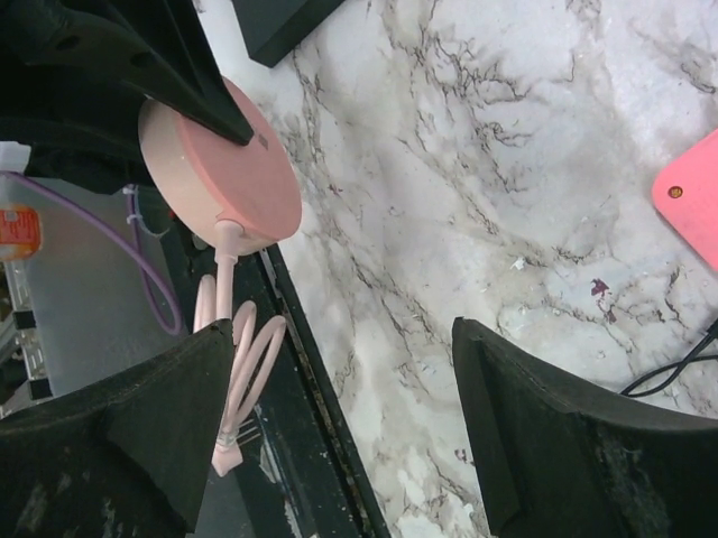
Which way to the pink square adapter at pixel x=687, y=185 from the tool tip, left or right?
Answer: Right
How far is the pink square adapter at pixel x=687, y=185 from where the picture was taken? In mm, please. A rough figure will do.
Answer: 205 mm
